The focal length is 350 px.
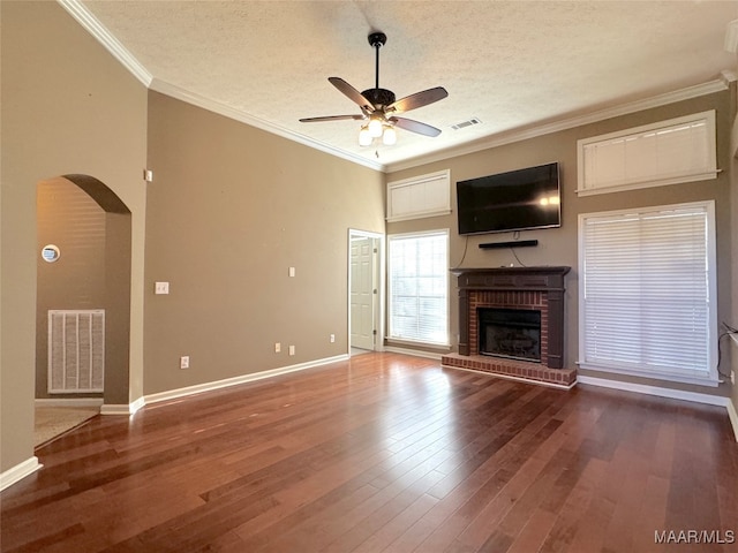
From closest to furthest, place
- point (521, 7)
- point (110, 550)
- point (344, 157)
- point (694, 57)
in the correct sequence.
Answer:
point (110, 550), point (521, 7), point (694, 57), point (344, 157)

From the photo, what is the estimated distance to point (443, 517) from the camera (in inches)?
74.4

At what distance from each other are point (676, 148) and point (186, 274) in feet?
18.5

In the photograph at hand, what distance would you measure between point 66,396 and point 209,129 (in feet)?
10.7

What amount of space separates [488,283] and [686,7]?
3.36m

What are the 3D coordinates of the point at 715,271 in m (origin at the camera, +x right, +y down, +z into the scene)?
(3.58, -0.05, 3.61)

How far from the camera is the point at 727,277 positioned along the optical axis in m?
3.56

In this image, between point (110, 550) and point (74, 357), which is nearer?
point (110, 550)

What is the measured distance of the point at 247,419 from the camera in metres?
3.26

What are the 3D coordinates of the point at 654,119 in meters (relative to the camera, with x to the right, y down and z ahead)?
(3.28, -1.81, 4.01)

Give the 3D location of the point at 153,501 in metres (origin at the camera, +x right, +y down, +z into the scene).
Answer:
(-1.25, 1.31, 2.03)

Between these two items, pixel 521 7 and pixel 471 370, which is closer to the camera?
pixel 521 7

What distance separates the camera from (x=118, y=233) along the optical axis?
134 inches

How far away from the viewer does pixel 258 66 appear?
3.38 m

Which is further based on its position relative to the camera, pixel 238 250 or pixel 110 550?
pixel 238 250

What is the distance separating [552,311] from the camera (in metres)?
4.55

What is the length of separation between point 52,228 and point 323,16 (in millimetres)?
3431

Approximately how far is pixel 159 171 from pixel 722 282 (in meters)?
5.99

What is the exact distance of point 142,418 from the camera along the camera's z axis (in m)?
3.25

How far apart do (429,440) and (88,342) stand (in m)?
3.56

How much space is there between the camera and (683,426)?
310 centimetres

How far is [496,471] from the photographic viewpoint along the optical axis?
2.36 metres

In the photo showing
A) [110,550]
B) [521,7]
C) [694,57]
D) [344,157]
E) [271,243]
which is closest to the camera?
[110,550]
